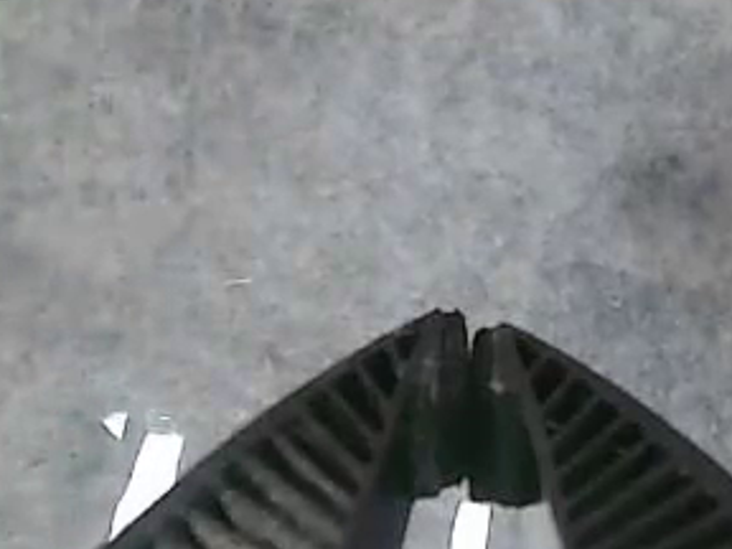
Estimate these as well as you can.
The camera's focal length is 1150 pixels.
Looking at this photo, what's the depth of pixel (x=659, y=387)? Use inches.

Approx. 6.3 inches

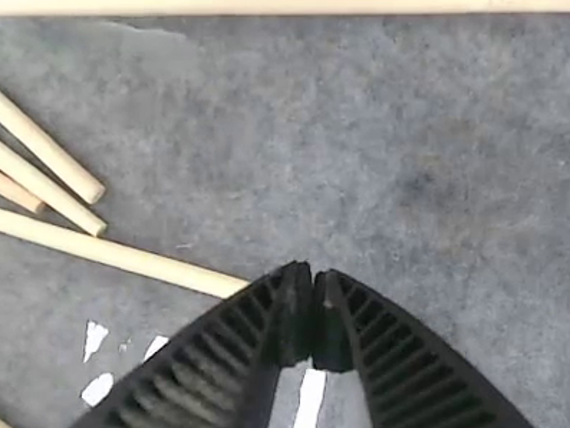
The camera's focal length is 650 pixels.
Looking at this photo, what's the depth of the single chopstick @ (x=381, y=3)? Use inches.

Approx. 6.2 inches

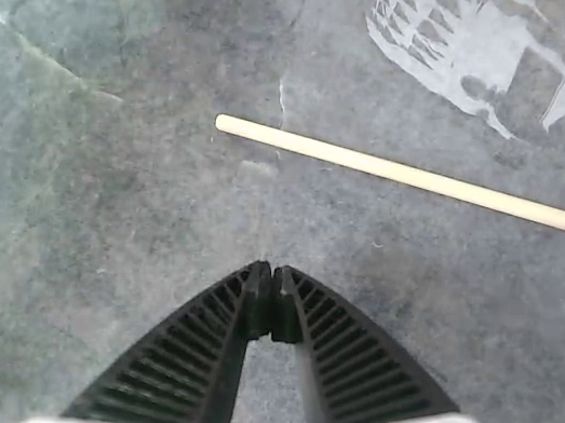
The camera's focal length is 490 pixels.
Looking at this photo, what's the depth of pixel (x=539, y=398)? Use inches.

Approx. 5.7 inches

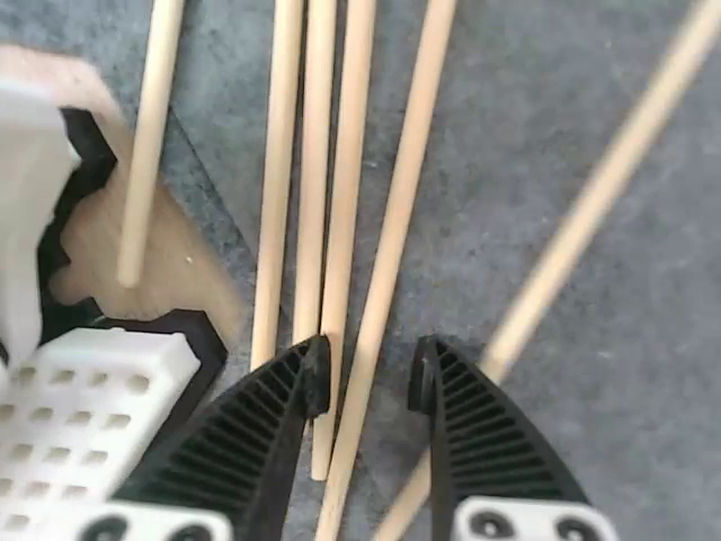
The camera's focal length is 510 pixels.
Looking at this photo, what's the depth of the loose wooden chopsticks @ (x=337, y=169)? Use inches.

Approx. 5.0 inches

